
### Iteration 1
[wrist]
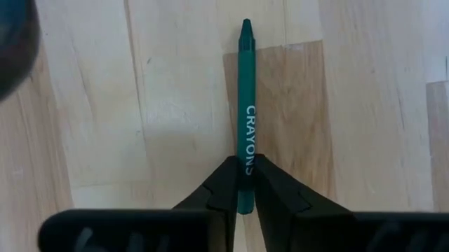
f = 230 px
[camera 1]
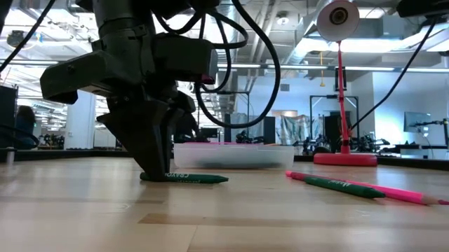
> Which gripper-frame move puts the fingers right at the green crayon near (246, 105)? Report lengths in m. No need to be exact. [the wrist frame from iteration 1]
left by 0.00 / up by 0.04 / back by 0.02

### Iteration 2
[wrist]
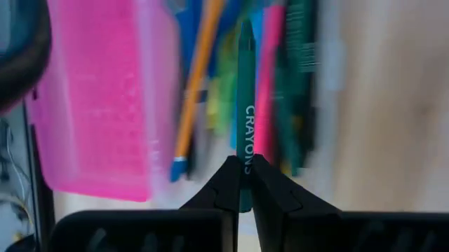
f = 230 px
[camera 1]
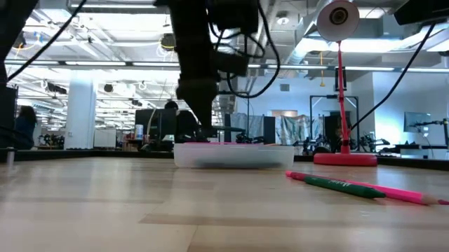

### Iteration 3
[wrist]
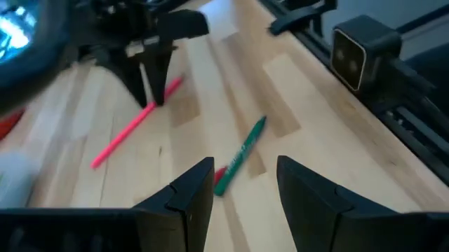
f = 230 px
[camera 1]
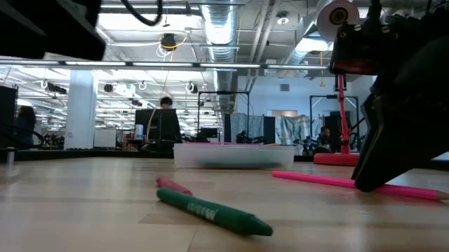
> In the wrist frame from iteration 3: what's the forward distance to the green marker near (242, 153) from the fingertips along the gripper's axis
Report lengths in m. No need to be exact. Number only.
0.09
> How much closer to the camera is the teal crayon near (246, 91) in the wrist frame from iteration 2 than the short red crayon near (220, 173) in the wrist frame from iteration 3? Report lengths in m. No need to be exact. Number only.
0.11
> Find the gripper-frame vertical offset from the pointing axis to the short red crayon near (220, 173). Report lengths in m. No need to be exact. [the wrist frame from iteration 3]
down by 0.05
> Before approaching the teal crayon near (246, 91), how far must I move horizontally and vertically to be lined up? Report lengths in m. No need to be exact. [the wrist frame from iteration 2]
left by 0.00 / up by 0.04
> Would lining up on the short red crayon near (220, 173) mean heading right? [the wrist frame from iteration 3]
No.
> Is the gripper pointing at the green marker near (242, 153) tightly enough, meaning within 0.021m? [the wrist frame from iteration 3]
No.
